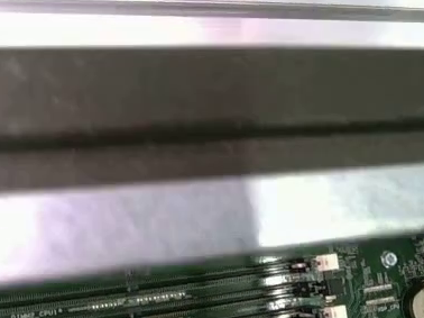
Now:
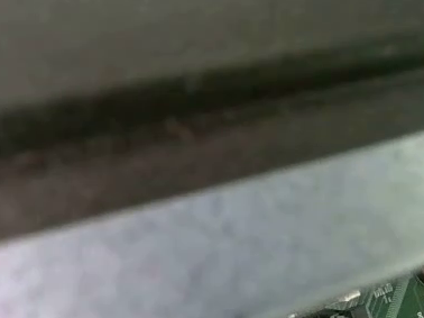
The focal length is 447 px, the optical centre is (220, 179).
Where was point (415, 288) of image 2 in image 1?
out of view
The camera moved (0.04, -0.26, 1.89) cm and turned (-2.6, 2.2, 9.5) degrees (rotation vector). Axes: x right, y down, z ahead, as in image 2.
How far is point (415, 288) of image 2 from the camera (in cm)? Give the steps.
Match in image 1: out of view, so can't triangulate
Estimated depth ≈ 18.9 cm
